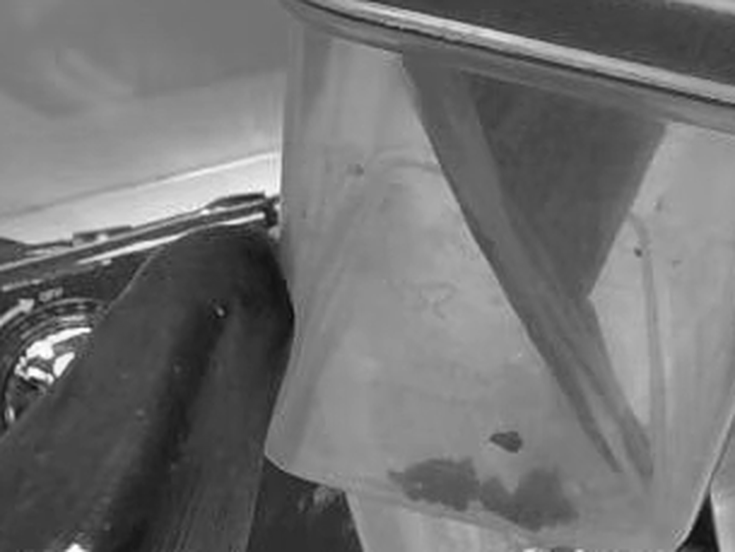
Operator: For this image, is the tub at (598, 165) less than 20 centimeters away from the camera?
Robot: yes
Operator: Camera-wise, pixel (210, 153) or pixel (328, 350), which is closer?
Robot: Pixel (328, 350) is the nearer one.
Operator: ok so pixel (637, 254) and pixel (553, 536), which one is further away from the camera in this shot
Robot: Pixel (553, 536) is more distant.
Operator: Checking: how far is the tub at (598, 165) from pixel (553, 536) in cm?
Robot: Around 5.5 centimeters.
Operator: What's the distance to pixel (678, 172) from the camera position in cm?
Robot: Depth: 7.8 centimeters.
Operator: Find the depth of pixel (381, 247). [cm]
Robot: I'd say 9.4 centimeters.
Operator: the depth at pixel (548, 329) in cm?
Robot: Approximately 9.7 centimeters.
